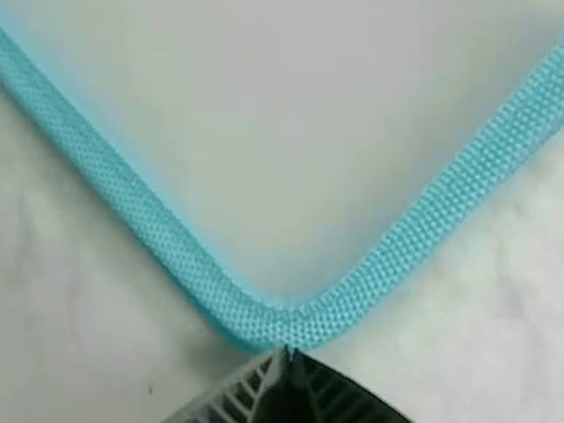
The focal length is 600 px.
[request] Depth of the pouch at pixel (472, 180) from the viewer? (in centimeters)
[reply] Approx. 13.3 cm
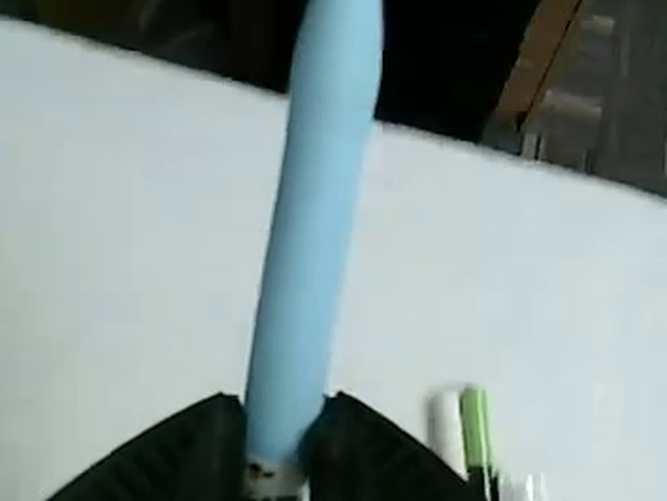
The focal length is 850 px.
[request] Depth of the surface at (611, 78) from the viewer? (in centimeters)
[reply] Approx. 184.5 cm
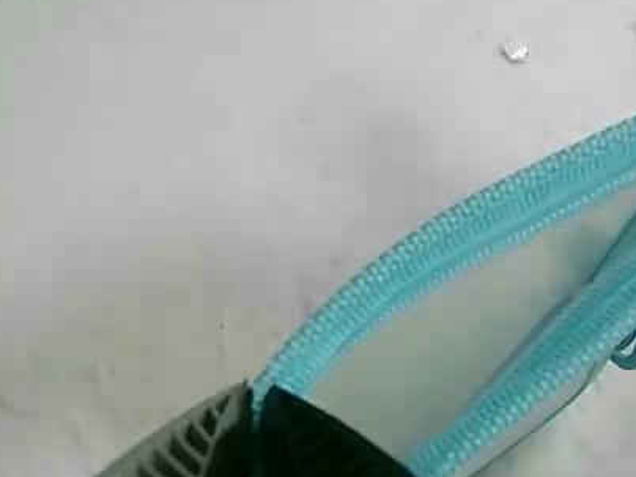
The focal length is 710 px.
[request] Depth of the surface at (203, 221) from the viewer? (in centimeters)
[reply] Approx. 33.3 cm
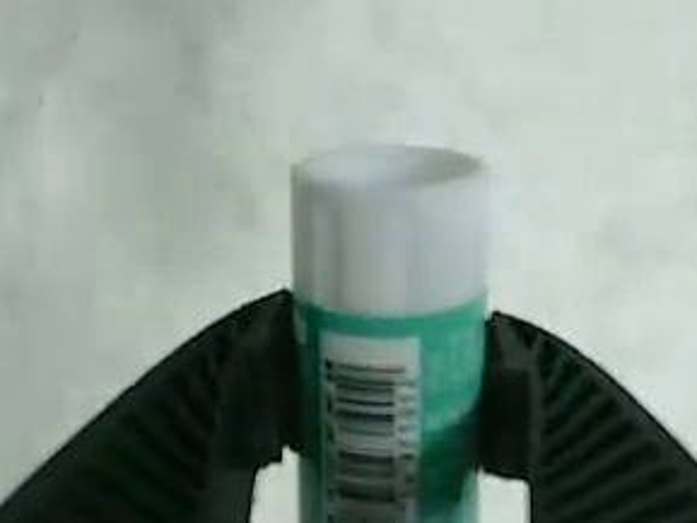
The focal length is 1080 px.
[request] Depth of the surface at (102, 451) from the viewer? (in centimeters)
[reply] Approx. 11.0 cm
